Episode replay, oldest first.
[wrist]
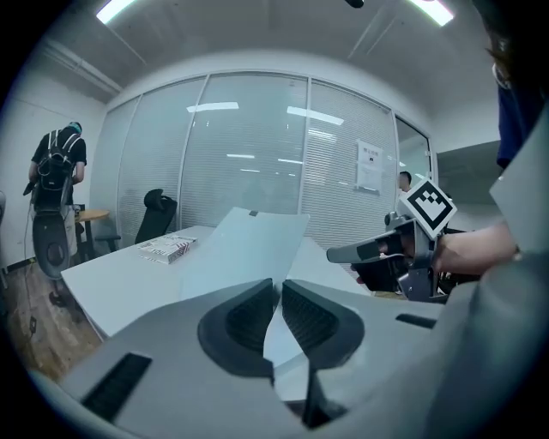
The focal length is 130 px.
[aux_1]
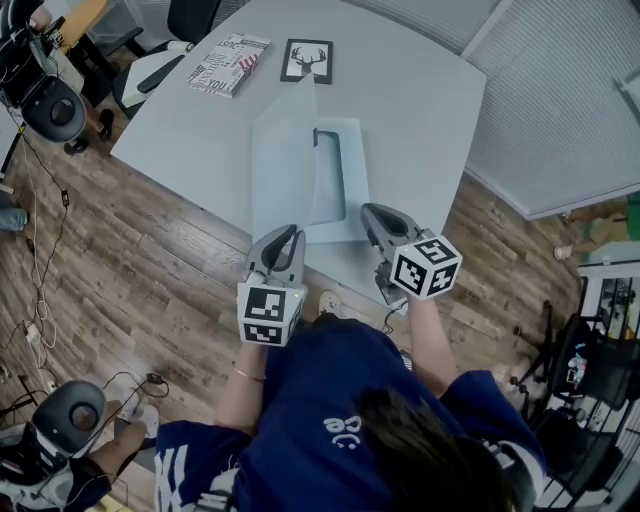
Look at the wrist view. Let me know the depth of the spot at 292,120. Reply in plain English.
0.989 m, roughly.
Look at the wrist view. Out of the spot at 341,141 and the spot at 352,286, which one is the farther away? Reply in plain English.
The spot at 341,141 is farther.
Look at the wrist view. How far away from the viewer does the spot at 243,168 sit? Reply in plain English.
Somewhere near 1.012 m.
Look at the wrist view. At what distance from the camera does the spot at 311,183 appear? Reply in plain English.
I'd estimate 1.057 m.
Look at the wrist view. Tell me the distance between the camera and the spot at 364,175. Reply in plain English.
About 1.074 m from the camera.
